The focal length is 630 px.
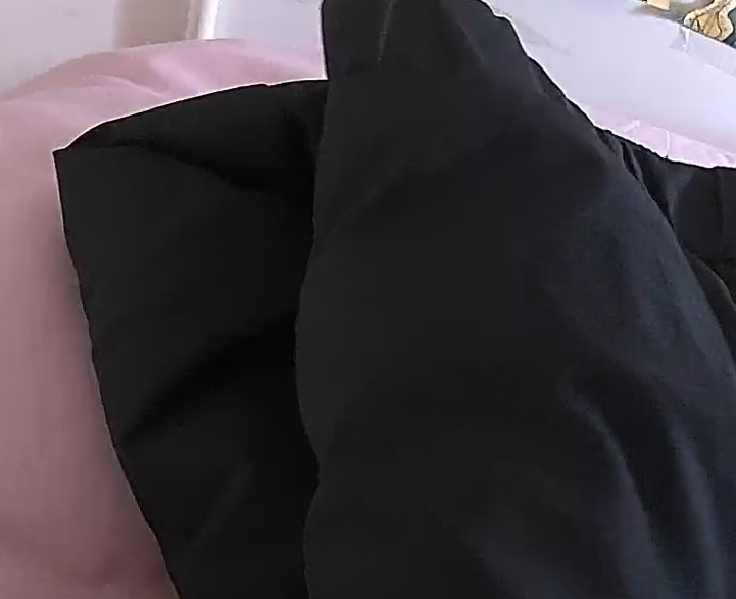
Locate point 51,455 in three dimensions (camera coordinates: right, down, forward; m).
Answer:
(-0.063, 0.026, 0.111)

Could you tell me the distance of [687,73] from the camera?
0.395m

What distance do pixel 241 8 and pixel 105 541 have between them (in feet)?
0.949

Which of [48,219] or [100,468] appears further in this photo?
[48,219]

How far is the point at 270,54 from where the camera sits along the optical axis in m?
0.266

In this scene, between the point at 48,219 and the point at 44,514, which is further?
the point at 48,219

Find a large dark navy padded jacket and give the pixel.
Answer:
(546, 441)

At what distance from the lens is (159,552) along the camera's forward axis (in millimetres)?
105

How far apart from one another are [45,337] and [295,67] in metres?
0.171

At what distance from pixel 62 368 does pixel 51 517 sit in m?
0.033

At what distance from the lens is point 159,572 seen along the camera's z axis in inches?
4.02

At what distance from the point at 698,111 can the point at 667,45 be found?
6.9 cm

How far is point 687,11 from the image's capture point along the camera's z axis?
36.3 cm

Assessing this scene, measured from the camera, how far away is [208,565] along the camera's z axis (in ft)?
0.311

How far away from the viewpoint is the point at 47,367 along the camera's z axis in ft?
0.402

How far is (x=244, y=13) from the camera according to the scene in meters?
0.313

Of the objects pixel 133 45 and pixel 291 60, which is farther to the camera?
pixel 133 45

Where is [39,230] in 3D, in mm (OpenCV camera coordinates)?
(-85, -23, 147)
